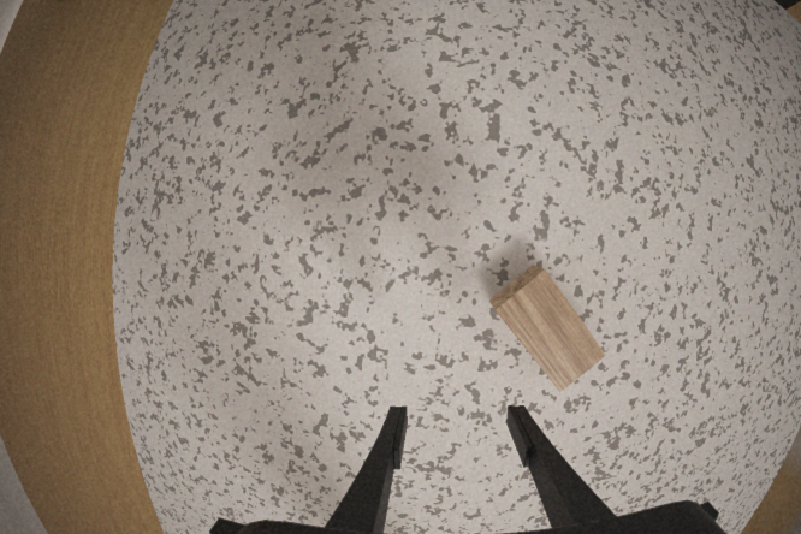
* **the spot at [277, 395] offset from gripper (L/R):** 0.119 m to the left
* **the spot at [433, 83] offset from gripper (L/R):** 0.010 m to the left
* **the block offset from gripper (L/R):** 0.050 m to the right
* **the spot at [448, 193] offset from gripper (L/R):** 0.002 m to the left
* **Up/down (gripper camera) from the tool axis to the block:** up
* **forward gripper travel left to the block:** 0.040 m
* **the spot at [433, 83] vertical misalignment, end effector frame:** 0.170 m up
